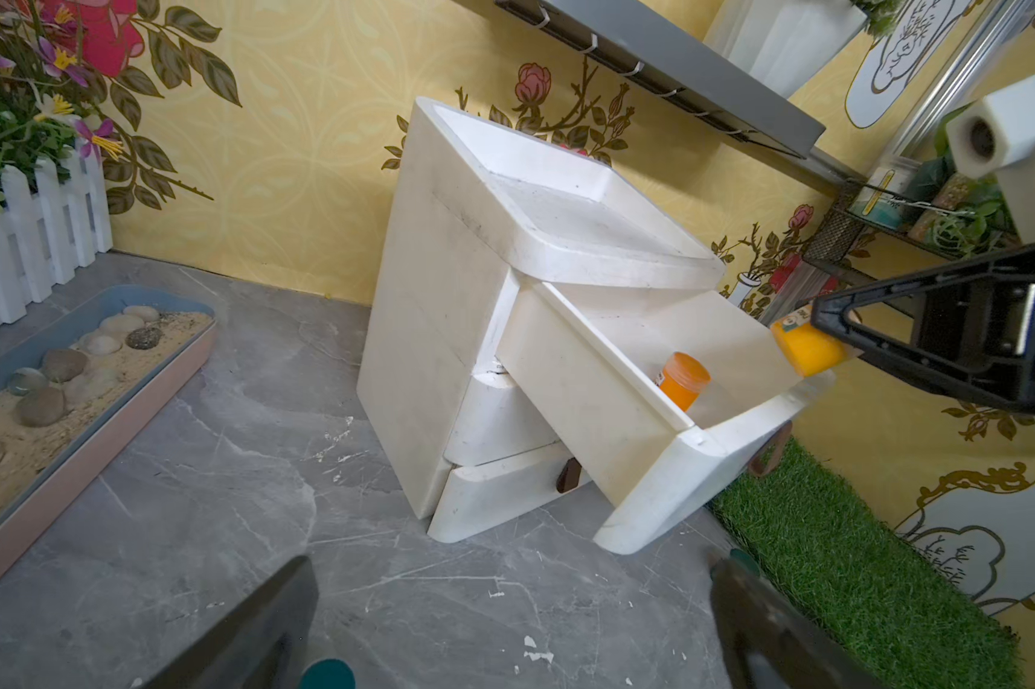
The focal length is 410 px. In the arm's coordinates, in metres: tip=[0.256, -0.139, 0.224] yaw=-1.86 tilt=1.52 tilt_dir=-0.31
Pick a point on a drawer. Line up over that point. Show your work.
Drawer: pixel (498, 428)
Going straight down, the gripper lands: below the picture
Offset right in the picture ≈ 0.034 m
Offset up in the picture ≈ 0.179 m
Picture right, in the arm's axes = (cos(yaw), sin(yaw)) = (cos(-1.86), sin(-1.86)) = (-0.285, -0.958)
Picture up, in the arm's axes = (-sin(yaw), cos(yaw)) = (0.958, -0.285)
Move = offset right * picture right + offset up * picture up = 0.034 * (-0.285, -0.958) + 0.179 * (0.958, -0.285) = (0.162, -0.084) m
Goal = tip + move = (0.256, -0.139) + (0.162, -0.084) = (0.418, -0.223) m
Distance to move = sqrt(0.162^2 + (-0.084)^2) = 0.182 m
Lined up before moving (within 0.02 m)? 0.182 >= 0.02, so no
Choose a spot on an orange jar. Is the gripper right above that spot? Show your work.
Orange jar: pixel (683, 378)
Going straight down, the gripper lands: below the picture
Offset right in the picture ≈ 0.182 m
Offset up in the picture ≈ 0.237 m
Picture right, in the arm's axes = (cos(yaw), sin(yaw)) = (cos(-1.86), sin(-1.86)) = (-0.285, -0.958)
Picture up, in the arm's axes = (-sin(yaw), cos(yaw)) = (0.958, -0.285)
Move = offset right * picture right + offset up * picture up = 0.182 * (-0.285, -0.958) + 0.237 * (0.958, -0.285) = (0.175, -0.242) m
Goal = tip + move = (0.256, -0.139) + (0.175, -0.242) = (0.431, -0.381) m
Distance to move = sqrt(0.175^2 + (-0.242)^2) = 0.299 m
Lined up (within 0.02 m)? 0.299 >= 0.02, so no
